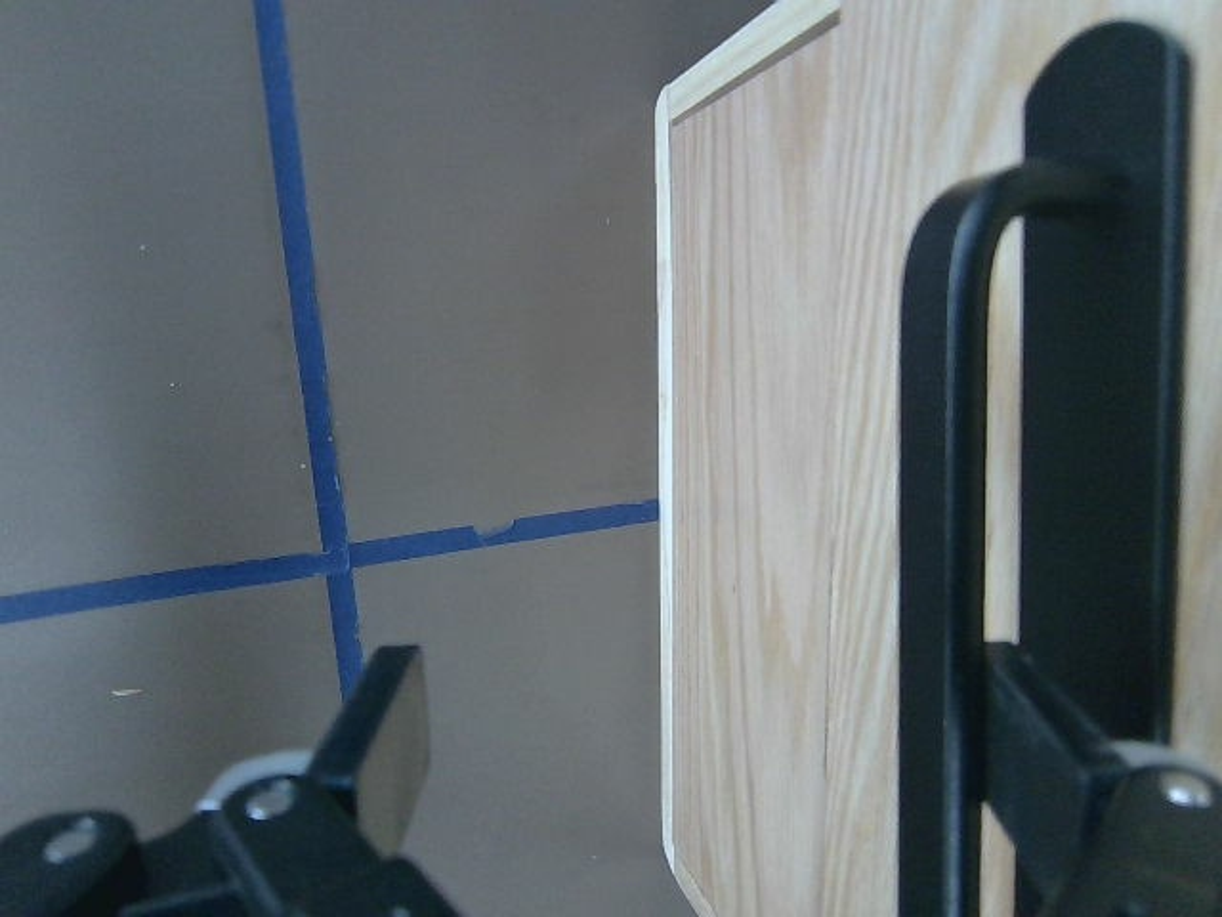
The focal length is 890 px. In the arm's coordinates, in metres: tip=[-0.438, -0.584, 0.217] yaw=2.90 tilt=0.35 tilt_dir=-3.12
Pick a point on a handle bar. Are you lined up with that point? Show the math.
Handle bar: at (936, 480)
Spot straight below the gripper: (495, 496)
Error right in the picture ≈ 0.029 m
Error up in the picture ≈ 0.037 m
Picture right, in the arm's axes = (cos(yaw), sin(yaw)) = (cos(2.90), sin(2.90)) = (-0.971, 0.239)
Picture up, in the arm's axes = (-sin(yaw), cos(yaw)) = (-0.239, -0.971)
Move = error right * picture right + error up * picture up = 0.029 * (-0.971, 0.239) + 0.037 * (-0.239, -0.971) = (-0.037, -0.029) m
Goal = tip + move = (-0.438, -0.584) + (-0.037, -0.029) = (-0.475, -0.613) m
Distance to move = sqrt((-0.037)^2 + (-0.029)^2) = 0.047 m
Lined up (within 0.02 m)? 0.047 >= 0.02, so no
